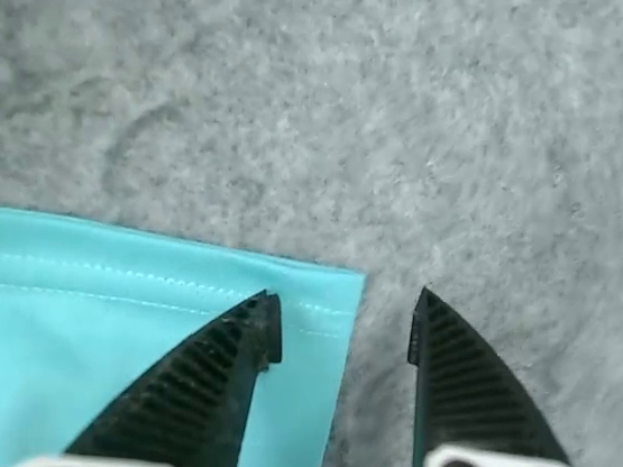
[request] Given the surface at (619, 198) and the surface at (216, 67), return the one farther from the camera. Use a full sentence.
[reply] Between the surface at (619, 198) and the surface at (216, 67), the greater distance from the camera belongs to the surface at (619, 198).
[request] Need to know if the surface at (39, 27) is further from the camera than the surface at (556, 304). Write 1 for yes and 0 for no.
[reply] 0
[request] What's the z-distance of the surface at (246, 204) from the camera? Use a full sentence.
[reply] The camera is separated from the surface at (246, 204) by 13 cm.
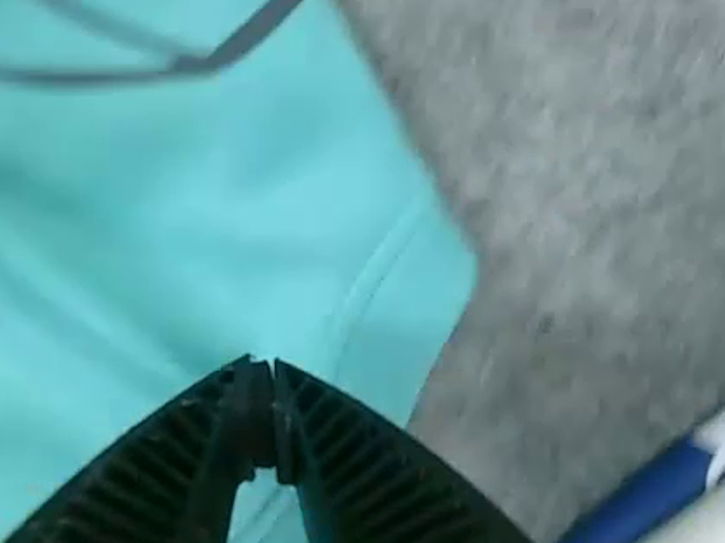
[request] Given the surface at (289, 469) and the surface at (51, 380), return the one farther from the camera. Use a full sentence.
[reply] Between the surface at (289, 469) and the surface at (51, 380), the greater distance from the camera belongs to the surface at (51, 380).
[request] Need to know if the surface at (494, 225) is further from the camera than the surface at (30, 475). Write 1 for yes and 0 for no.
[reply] 1
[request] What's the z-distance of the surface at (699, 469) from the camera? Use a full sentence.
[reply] The camera is separated from the surface at (699, 469) by 19 cm.
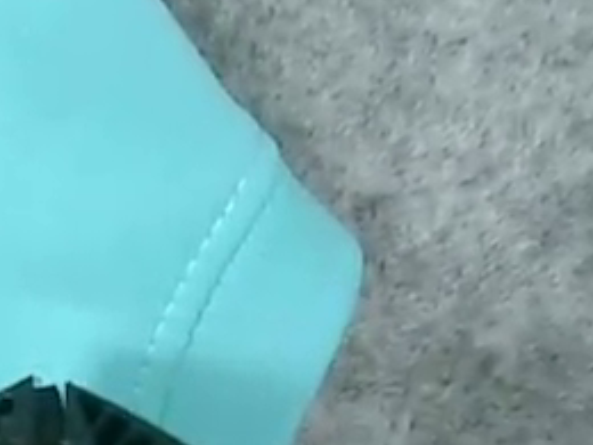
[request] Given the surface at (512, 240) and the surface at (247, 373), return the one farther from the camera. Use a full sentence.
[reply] Between the surface at (512, 240) and the surface at (247, 373), the greater distance from the camera belongs to the surface at (512, 240).
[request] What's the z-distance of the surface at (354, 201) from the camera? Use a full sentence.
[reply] The camera is separated from the surface at (354, 201) by 16 cm.
